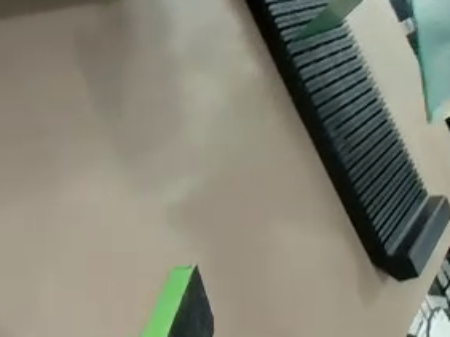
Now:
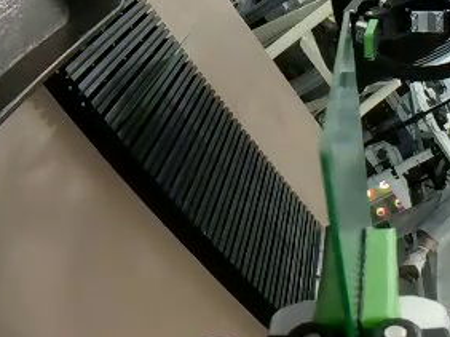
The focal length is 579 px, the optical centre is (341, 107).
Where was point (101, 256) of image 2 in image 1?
[249, 108]
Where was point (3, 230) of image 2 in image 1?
[192, 57]
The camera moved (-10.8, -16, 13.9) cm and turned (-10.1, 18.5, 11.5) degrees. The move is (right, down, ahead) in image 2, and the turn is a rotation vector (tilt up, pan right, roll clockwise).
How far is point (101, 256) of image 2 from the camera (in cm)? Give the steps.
Same point in image 1: (249, 108)
Lens distortion: too large to triangulate
Estimated depth ≈ 36.6 cm
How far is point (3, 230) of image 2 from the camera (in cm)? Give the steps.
Same point in image 1: (192, 57)
Lens distortion: too large to triangulate
Estimated depth ≈ 29.9 cm
